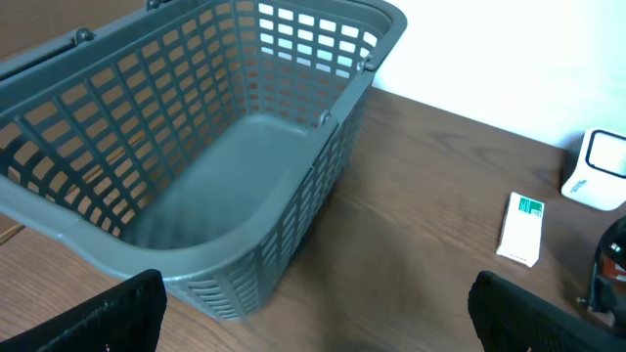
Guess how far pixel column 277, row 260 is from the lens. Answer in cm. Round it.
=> About 34 centimeters
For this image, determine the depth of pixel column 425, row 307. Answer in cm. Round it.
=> About 44 centimeters
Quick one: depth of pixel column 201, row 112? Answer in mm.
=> About 516 millimeters
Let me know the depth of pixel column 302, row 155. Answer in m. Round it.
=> About 0.23 meters
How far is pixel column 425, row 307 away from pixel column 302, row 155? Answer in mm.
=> About 330 millimeters
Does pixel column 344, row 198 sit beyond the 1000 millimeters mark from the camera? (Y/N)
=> N
